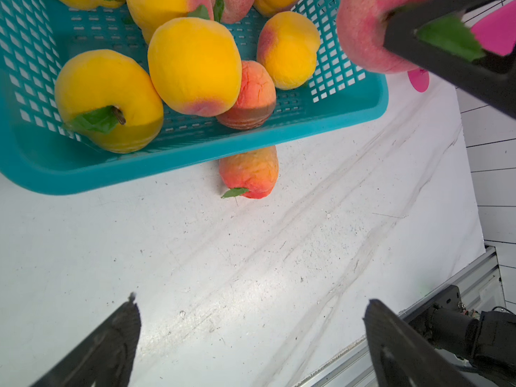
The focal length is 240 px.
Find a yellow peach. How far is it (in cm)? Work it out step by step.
Location: (289, 45)
Opposite edges: (258, 44), (316, 56)
Size in the image = √((316 − 258)² + (56 − 44)²) = 59 px
Physical size ≈ 6.9 cm
Distance from the camera = focal length × physical size / size in the image = 240 × 6.9 / 59 = 28.1 cm
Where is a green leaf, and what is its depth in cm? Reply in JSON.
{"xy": [236, 191], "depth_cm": 25.8}
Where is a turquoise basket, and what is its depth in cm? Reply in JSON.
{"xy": [12, 33], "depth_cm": 15.4}
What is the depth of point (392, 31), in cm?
13.9
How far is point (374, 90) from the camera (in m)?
0.283
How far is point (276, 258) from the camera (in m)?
0.312
